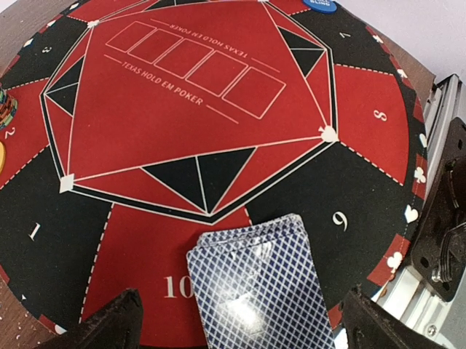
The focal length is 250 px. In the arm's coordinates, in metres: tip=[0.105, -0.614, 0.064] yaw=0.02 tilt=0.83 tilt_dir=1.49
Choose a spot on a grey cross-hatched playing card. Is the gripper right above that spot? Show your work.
Grey cross-hatched playing card: pixel (259, 298)
Going straight down, the gripper lands at: (238, 302)
Error right in the picture ≈ 0.010 m
Error up in the picture ≈ 0.002 m
Picture right, in the arm's axes = (cos(yaw), sin(yaw)) = (cos(0.02), sin(0.02)) = (1.000, 0.020)
Picture up, in the arm's axes = (-sin(yaw), cos(yaw)) = (-0.020, 1.000)
Move = error right · picture right + error up · picture up = 0.010 · (1.000, 0.020) + 0.002 · (-0.020, 1.000) = (0.010, 0.002) m
Goal = tip + move = (0.105, -0.614) + (0.010, 0.002) = (0.115, -0.612) m
Distance to move = √(0.010² + 0.002²) = 0.010 m
Lined up (within 0.02 m)? 0.010 < 0.02, so yes
